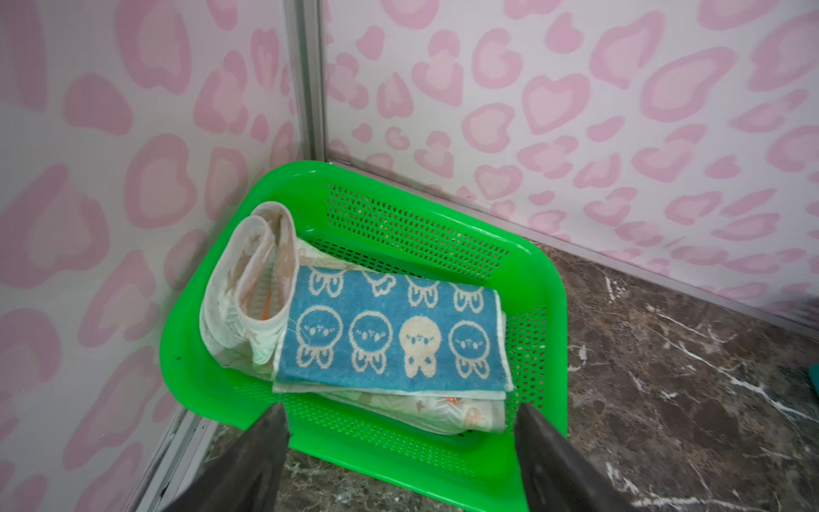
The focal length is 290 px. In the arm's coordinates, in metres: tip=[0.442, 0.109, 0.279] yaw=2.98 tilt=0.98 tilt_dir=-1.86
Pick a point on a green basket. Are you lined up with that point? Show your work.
Green basket: at (545, 284)
Spot straight below the gripper: (353, 423)
Error right in the picture ≈ 0.217 m
Error up in the picture ≈ 0.136 m
Picture right, in the arm's axes = (cos(yaw), sin(yaw)) = (cos(2.98), sin(2.98)) = (-0.987, 0.161)
Picture up, in the arm's axes = (-sin(yaw), cos(yaw)) = (-0.161, -0.987)
Move = error right · picture right + error up · picture up = 0.217 · (-0.987, 0.161) + 0.136 · (-0.161, -0.987) = (-0.236, -0.099) m
New position = tip + move = (0.442, 0.109) + (-0.236, -0.099) = (0.206, 0.010) m
Length of the move = √((-0.236)² + (-0.099)²) = 0.256 m
Lined up (within 0.02 m)? 0.256 ≥ 0.02, so no
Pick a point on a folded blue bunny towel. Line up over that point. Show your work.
Folded blue bunny towel: at (389, 332)
Spot straight below the gripper: (353, 423)
Error right in the picture ≈ 0.035 m
Error up in the picture ≈ 0.088 m
Picture right, in the arm's axes = (cos(yaw), sin(yaw)) = (cos(2.98), sin(2.98)) = (-0.987, 0.161)
Picture up, in the arm's axes = (-sin(yaw), cos(yaw)) = (-0.161, -0.987)
Move = error right · picture right + error up · picture up = 0.035 · (-0.987, 0.161) + 0.088 · (-0.161, -0.987) = (-0.049, -0.081) m
New position = tip + move = (0.442, 0.109) + (-0.049, -0.081) = (0.393, 0.028) m
Length of the move = √((-0.049)² + (-0.081)²) = 0.095 m
Lined up already (within 0.02 m)? 0.095 ≥ 0.02, so no
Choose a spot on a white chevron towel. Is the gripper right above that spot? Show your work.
White chevron towel: at (248, 284)
Spot straight below the gripper: (353, 423)
Error right in the picture ≈ -0.108 m
Error up in the picture ≈ 0.106 m
Picture right, in the arm's axes = (cos(yaw), sin(yaw)) = (cos(2.98), sin(2.98)) = (-0.987, 0.161)
Picture up, in the arm's axes = (-sin(yaw), cos(yaw)) = (-0.161, -0.987)
Move = error right · picture right + error up · picture up = -0.108 · (-0.987, 0.161) + 0.106 · (-0.161, -0.987) = (0.090, -0.122) m
New position = tip + move = (0.442, 0.109) + (0.090, -0.122) = (0.532, -0.013) m
Length of the move = √(0.090² + (-0.122)²) = 0.152 m
Lined up (within 0.02 m)? 0.152 ≥ 0.02, so no
